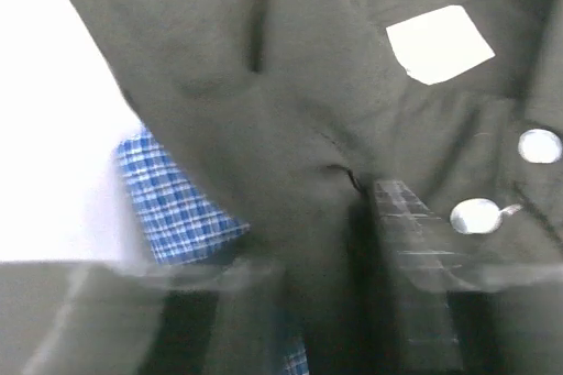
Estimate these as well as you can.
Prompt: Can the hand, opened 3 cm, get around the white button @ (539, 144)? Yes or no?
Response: Yes.

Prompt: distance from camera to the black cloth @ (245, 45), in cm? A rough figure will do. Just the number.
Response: 17

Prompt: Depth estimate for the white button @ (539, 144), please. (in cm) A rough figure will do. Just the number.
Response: 16

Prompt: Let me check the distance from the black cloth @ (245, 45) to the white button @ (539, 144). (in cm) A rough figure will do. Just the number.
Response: 12

